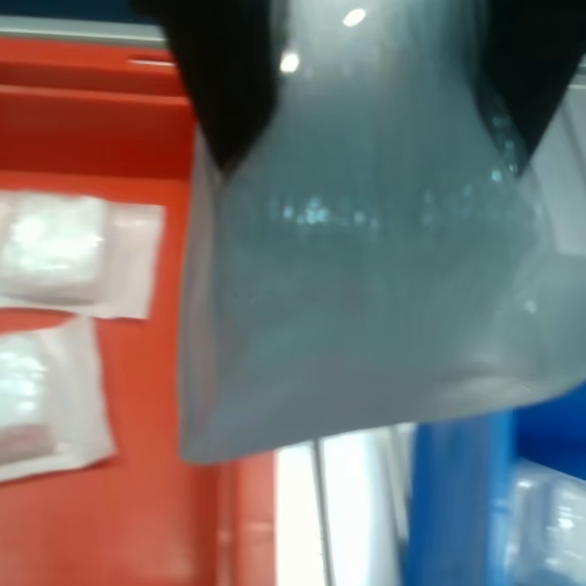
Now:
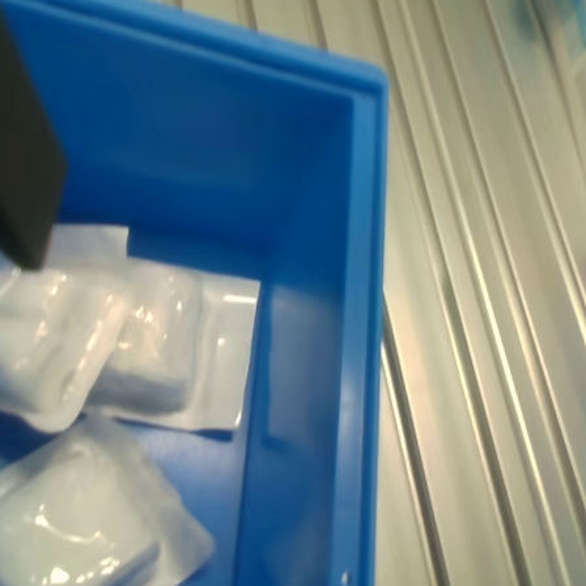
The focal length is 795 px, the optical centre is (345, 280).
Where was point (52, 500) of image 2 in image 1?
out of view
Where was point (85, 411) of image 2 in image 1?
out of view
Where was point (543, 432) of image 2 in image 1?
out of view
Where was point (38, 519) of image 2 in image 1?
out of view
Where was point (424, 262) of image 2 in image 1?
out of view
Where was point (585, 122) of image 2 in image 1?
out of view
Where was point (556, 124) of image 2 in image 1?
out of view
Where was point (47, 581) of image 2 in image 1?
out of view
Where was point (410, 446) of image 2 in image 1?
out of view
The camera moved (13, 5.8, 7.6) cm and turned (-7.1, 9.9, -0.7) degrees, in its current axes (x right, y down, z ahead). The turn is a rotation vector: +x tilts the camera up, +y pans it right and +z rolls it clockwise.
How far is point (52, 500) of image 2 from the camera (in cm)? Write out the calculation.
Same point in image 1: out of view, so can't triangulate
Estimated depth ≈ 27.1 cm
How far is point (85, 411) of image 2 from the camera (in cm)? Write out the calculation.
Same point in image 1: out of view, so can't triangulate
Estimated depth ≈ 31.2 cm
